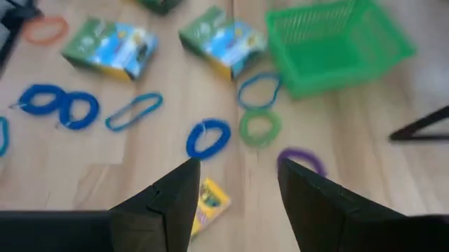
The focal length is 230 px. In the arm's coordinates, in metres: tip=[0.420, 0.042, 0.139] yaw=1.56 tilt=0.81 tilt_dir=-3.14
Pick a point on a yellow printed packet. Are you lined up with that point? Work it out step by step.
Yellow printed packet: at (214, 201)
Going straight down, the gripper lands at: (235, 205)
Gap right in the picture ≈ -0.022 m
Gap up in the picture ≈ 0.002 m
Picture right, in the arm's axes = (cos(yaw), sin(yaw)) = (cos(1.56), sin(1.56)) = (0.011, 1.000)
Picture up, in the arm's axes = (-sin(yaw), cos(yaw)) = (-1.000, 0.011)
Move = gap right × picture right + gap up × picture up = -0.022 × (0.011, 1.000) + 0.002 × (-1.000, 0.011) = (-0.002, -0.022) m
Goal = tip + move = (0.420, 0.042) + (-0.002, -0.022) = (0.418, 0.020) m
Length of the move = √((-0.002)² + (-0.022)²) = 0.022 m
Lined up (within 0.02 m)? 0.022 ≥ 0.02, so no
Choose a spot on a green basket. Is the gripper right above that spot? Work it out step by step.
Green basket: at (337, 42)
Going straight down, the gripper lands at: (235, 205)
Gap right in the picture ≈ 0.160 m
Gap up in the picture ≈ 0.236 m
Picture right, in the arm's axes = (cos(yaw), sin(yaw)) = (cos(1.56), sin(1.56)) = (0.011, 1.000)
Picture up, in the arm's axes = (-sin(yaw), cos(yaw)) = (-1.000, 0.011)
Move = gap right × picture right + gap up × picture up = 0.160 × (0.011, 1.000) + 0.236 × (-1.000, 0.011) = (-0.234, 0.163) m
Goal = tip + move = (0.420, 0.042) + (-0.234, 0.163) = (0.186, 0.205) m
Length of the move = √((-0.234)² + 0.163²) = 0.285 m
Lined up (within 0.02 m)? 0.285 ≥ 0.02, so no
